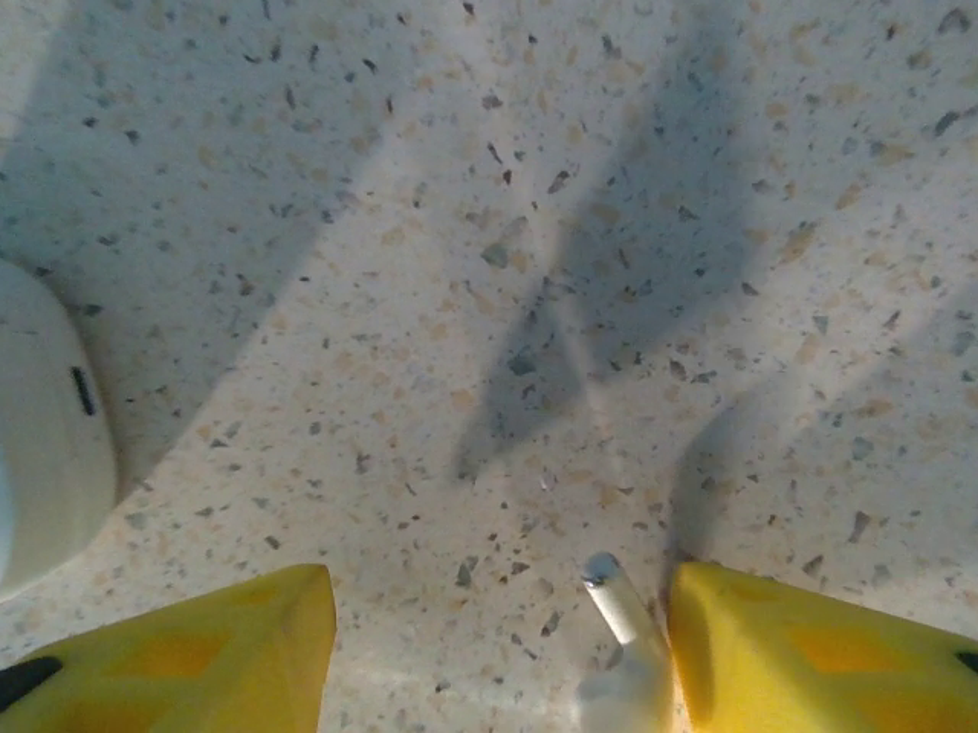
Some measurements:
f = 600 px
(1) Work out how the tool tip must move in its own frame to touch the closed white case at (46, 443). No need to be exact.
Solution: 0.07 metres to the left, 0.02 metres up, 0.01 metres forward
